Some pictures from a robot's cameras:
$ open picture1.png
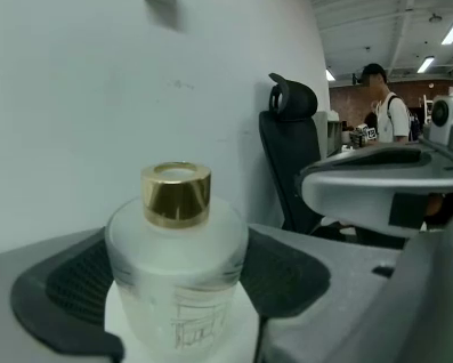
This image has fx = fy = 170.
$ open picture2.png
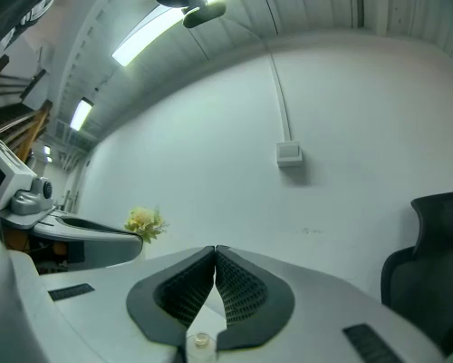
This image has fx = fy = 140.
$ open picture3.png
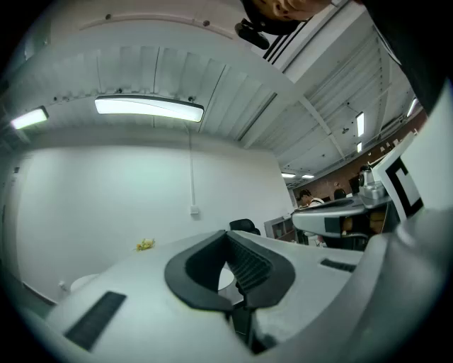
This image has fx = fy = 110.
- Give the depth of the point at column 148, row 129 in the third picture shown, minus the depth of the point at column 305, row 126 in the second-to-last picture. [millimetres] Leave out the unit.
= 913
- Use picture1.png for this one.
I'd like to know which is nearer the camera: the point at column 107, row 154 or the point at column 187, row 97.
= point at column 107, row 154
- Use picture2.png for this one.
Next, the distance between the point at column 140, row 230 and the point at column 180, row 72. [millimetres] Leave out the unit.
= 1831
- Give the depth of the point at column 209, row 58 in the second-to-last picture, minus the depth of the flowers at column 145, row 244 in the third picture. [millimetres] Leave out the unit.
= 502
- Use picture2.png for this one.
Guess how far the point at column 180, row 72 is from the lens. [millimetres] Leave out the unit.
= 1353
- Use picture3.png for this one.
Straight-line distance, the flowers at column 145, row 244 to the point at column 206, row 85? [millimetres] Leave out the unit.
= 1825
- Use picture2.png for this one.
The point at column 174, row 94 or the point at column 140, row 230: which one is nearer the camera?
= point at column 140, row 230
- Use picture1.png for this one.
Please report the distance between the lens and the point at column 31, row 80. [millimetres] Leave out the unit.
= 131
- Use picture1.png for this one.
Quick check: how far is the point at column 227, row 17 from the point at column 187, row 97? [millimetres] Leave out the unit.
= 392
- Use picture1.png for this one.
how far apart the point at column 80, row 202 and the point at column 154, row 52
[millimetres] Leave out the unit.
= 365
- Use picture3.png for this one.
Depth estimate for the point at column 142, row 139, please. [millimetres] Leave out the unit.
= 1301
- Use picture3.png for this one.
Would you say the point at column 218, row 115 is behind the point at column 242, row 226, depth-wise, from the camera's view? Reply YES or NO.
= YES
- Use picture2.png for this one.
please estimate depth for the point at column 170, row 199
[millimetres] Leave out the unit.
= 689
